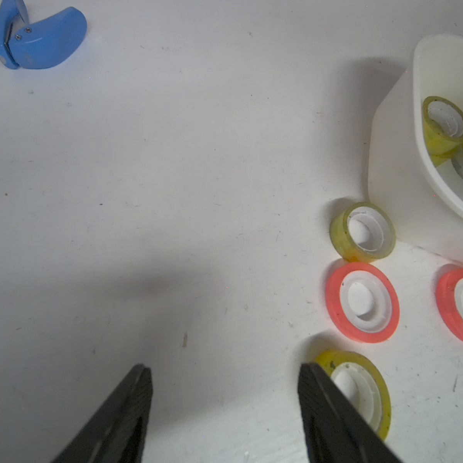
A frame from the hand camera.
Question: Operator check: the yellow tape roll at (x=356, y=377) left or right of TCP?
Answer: Right

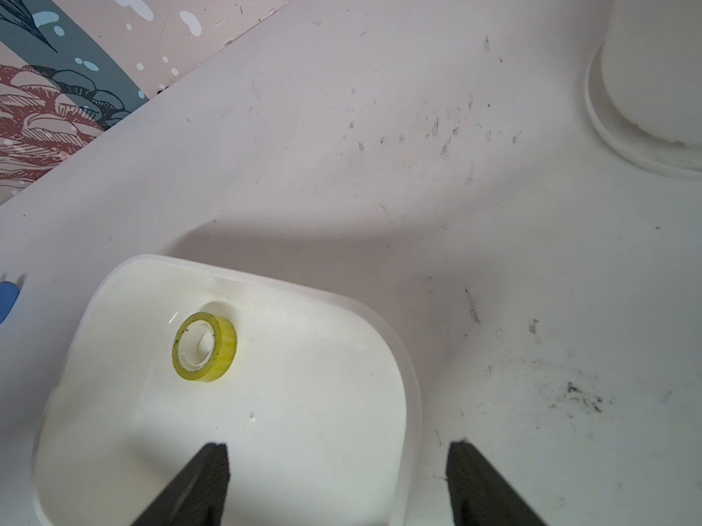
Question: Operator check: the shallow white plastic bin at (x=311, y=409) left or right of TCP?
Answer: Left

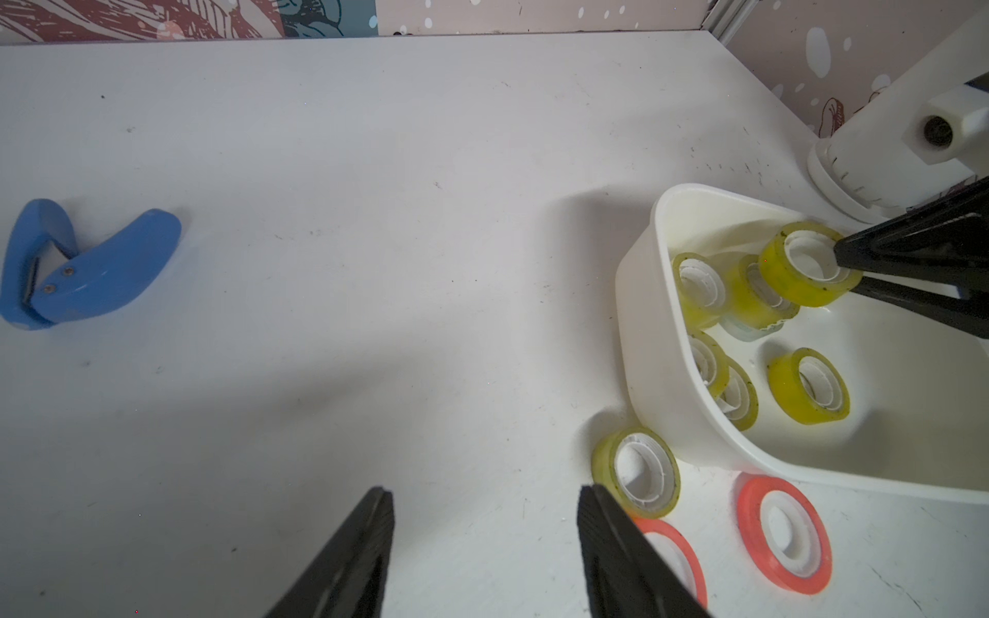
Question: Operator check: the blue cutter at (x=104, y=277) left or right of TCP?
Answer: Left

